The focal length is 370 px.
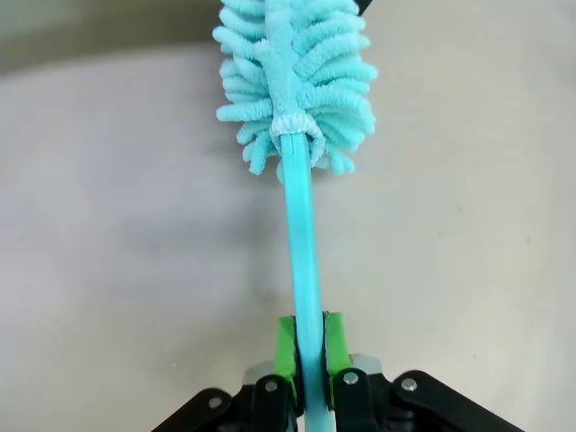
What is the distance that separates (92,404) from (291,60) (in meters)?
0.228

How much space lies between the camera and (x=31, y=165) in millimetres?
190

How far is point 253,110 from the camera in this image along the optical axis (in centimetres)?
13.3

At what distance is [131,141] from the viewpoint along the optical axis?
8.08 inches

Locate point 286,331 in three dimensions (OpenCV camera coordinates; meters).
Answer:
(0.000, 0.041, 0.128)

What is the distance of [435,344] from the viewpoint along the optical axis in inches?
9.62

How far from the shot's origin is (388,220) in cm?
23.8

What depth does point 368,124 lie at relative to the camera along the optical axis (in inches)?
5.61

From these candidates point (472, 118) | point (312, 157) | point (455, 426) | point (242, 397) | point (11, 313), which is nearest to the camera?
point (455, 426)

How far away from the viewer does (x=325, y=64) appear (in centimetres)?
12.9

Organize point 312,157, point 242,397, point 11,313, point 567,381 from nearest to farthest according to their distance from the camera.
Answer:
point 242,397, point 312,157, point 11,313, point 567,381

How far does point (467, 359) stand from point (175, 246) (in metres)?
0.232

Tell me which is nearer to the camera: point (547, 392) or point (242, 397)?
point (242, 397)

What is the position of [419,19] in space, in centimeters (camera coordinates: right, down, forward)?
(10.5, -15.7, 25.2)

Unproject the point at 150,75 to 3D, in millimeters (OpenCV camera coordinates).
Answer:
(-86, -89, 209)

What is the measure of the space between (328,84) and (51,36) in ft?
0.664

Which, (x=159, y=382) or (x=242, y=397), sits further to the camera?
(x=159, y=382)

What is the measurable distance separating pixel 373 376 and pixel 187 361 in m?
0.143

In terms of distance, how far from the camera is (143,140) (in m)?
0.207

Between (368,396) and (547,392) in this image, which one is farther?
(547,392)

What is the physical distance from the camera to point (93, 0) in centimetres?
20.1

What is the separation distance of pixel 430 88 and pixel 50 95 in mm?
267

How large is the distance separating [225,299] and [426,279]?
13.8 cm
